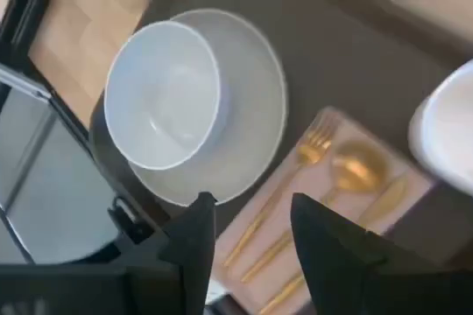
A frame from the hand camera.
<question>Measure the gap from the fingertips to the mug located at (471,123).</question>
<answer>17.5 centimeters</answer>
